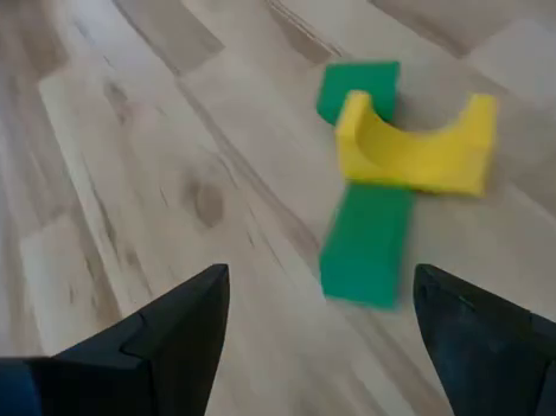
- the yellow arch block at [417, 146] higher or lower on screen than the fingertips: higher
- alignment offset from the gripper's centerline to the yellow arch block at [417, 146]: right: 4.7 centimeters, up: 2.6 centimeters
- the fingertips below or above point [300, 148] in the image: below
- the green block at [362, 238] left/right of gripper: right
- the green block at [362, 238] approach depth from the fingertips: 4.6 centimeters
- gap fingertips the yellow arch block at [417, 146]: 9.5 centimeters
